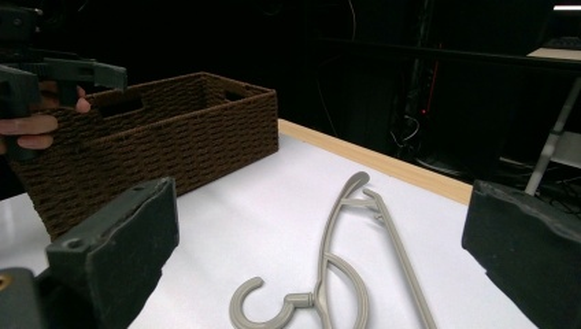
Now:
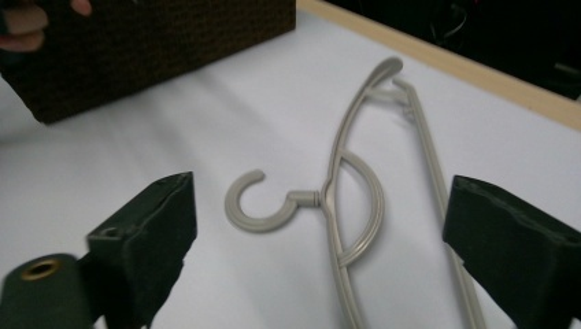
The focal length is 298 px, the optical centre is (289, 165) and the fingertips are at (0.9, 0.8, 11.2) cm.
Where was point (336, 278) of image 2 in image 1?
out of view
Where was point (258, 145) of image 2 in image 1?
[256, 254]
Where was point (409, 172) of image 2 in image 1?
[385, 269]
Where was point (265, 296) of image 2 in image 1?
out of view
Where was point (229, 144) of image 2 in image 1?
[231, 254]
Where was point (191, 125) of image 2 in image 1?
[198, 237]
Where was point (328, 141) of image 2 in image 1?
[315, 246]
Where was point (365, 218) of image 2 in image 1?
[353, 315]
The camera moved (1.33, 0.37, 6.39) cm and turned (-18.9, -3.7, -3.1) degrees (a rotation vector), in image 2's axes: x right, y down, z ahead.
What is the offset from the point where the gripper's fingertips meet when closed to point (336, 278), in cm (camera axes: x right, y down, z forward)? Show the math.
Same point in image 1: out of view, so can't triangulate
Depth by eye ≈ 21.8 cm
Right of the camera = (x - centre x) × depth / focal length = (336 - 289) × 21.8 / 298 = 3.4 cm
Down from the camera = (y - centre y) × depth / focal length = (278 - 165) × 21.8 / 298 = 8.3 cm
Offset = (right, down, depth) - fingertips = (3.4, 8.3, 21.8) - (0.9, 0.8, 11.2) = (2.5, 7.5, 10.6) cm
Is that point where the fingertips would close? no
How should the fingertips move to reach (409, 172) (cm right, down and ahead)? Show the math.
Same point in image 1: (385, 269)
Lens distortion: small, but the parallax is too slight for a reliable depth
Depth by eye ≈ 28.3 cm
Right of the camera = (x - centre x) × depth / focal length = (409 - 289) × 28.3 / 298 = 11.4 cm
Down from the camera = (y - centre y) × depth / focal length = (172 - 165) × 28.3 / 298 = 0.7 cm
Offset = (right, down, depth) - fingertips = (11.4, 0.7, 28.3) - (0.9, 0.8, 11.2) = (10.5, -0.1, 17.1) cm
Is that point where the fingertips would close? no
